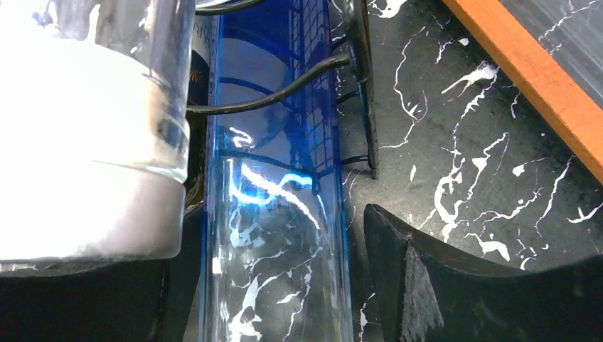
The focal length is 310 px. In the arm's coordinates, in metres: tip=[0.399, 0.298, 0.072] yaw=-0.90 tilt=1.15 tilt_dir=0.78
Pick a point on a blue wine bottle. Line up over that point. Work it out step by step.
Blue wine bottle: pixel (277, 235)
Where the gripper would land: (285, 210)
Gap right in the picture ≈ -0.003 m
Gap up in the picture ≈ -0.012 m
Picture right, in the arm's axes = (cos(yaw), sin(yaw)) = (cos(-0.90), sin(-0.90)) = (0.622, -0.783)
Picture up, in the arm's axes = (-sin(yaw), cos(yaw)) = (0.783, 0.622)
Move = gap right × picture right + gap up × picture up = -0.003 × (0.622, -0.783) + (-0.012) × (0.783, 0.622) = (-0.011, -0.005) m
Goal = tip + move = (0.399, 0.298) + (-0.011, -0.005) = (0.388, 0.293) m
Length of the move = √((-0.011)² + (-0.005)²) = 0.012 m
Already lined up (within 0.02 m)? 0.012 < 0.02, so yes
